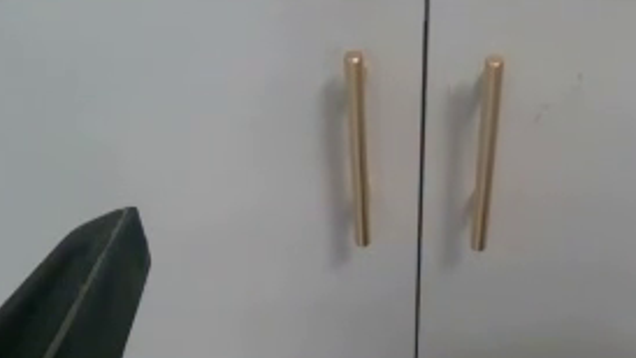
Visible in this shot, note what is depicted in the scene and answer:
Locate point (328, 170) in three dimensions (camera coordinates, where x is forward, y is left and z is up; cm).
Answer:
(48.9, -0.8, 0.5)

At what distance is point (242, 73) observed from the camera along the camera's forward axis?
0.454m

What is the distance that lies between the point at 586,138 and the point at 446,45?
0.342 feet

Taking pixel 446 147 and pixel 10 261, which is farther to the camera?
pixel 10 261

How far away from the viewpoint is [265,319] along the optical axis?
1.912 ft

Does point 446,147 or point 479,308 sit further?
point 479,308

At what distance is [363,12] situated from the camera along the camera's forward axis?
0.420 meters

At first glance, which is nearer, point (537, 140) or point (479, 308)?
point (537, 140)

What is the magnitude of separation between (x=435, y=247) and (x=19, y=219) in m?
0.295

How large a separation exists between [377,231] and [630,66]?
0.630 feet

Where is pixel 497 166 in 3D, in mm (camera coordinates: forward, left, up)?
(470, -113, 8)

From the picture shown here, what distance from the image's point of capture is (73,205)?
0.537m

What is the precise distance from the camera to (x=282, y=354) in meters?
0.606

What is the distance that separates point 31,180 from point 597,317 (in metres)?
0.411

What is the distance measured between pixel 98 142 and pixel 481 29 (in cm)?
25.1

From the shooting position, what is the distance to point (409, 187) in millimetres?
487

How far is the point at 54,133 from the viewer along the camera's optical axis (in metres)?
0.501

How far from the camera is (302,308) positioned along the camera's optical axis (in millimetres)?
568

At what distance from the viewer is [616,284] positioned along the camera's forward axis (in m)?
0.517

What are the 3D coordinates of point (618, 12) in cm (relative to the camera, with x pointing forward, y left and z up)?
(40.0, -15.9, 8.8)

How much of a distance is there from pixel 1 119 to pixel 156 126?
0.333 feet
